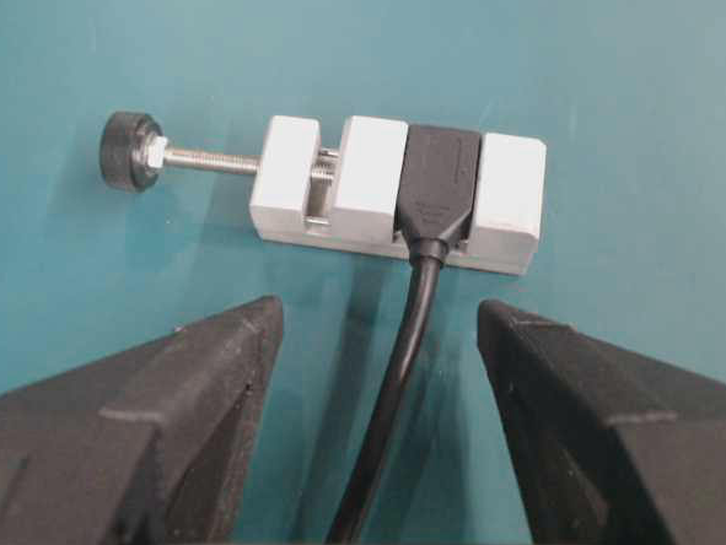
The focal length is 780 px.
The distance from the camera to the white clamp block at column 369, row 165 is 17.2 cm.
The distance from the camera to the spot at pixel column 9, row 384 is 17.8 cm.
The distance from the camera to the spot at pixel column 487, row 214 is 16.4 cm.
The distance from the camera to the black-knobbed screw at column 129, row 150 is 18.2 cm.
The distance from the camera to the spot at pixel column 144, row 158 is 18.6 cm.
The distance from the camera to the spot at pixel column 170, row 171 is 20.1 cm.
